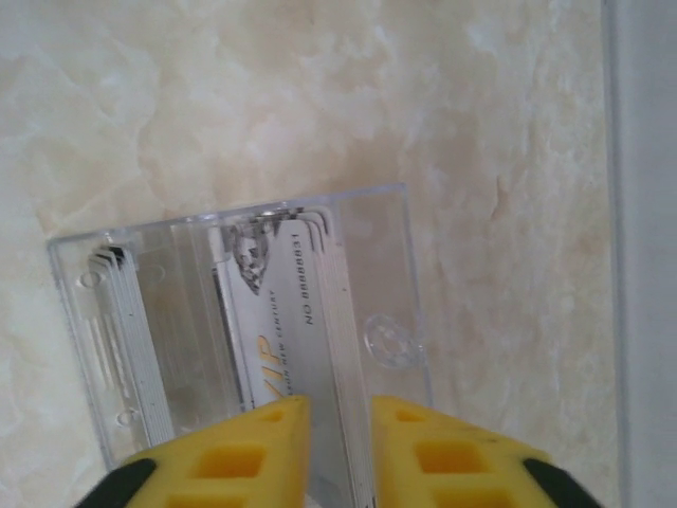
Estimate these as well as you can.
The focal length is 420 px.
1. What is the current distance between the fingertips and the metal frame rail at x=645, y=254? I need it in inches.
Around 13.3 in, I'd say.
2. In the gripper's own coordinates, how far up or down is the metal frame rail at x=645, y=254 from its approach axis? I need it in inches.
Move the gripper 2.6 in down.
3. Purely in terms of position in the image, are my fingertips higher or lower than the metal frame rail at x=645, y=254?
The fingertips are lower in the image.
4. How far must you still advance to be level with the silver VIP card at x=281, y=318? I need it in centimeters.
3.0 cm.
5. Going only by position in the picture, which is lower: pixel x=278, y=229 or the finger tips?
In the picture, the finger tips appear lower than pixel x=278, y=229.
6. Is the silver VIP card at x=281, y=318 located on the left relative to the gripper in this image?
Yep
